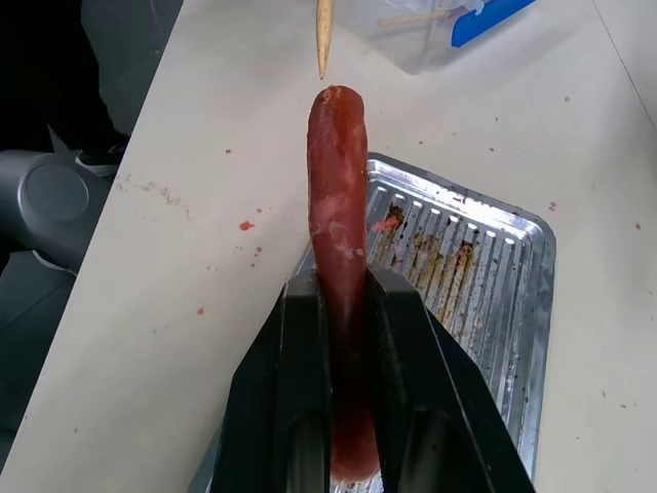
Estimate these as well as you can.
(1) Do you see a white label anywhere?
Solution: no
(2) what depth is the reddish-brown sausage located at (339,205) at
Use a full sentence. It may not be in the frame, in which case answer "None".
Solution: From the viewpoint of this photo, the reddish-brown sausage located at (339,205) is 8.9cm away.
